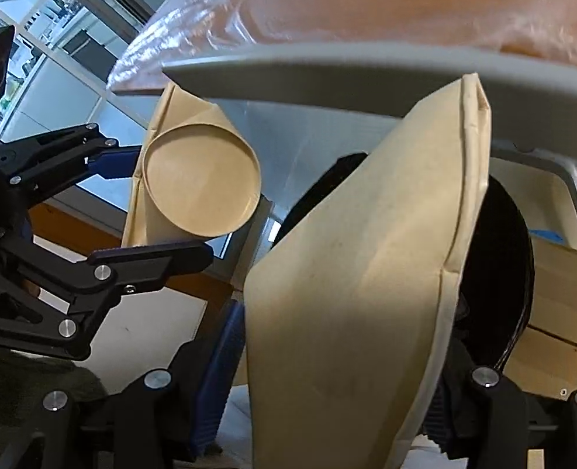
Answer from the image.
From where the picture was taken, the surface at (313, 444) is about 7.9 cm away.
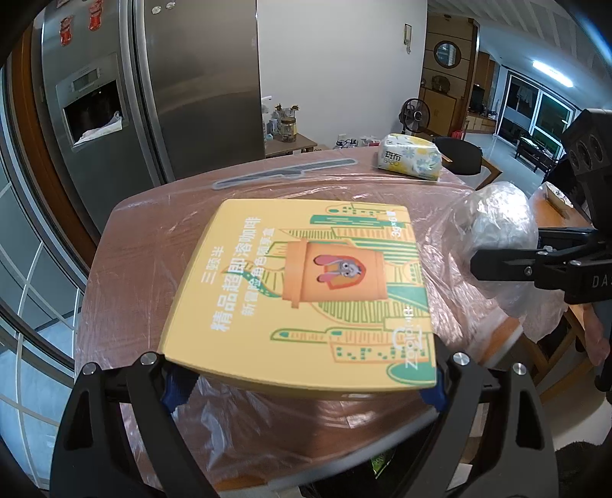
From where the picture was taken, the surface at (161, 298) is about 21.8 cm away.
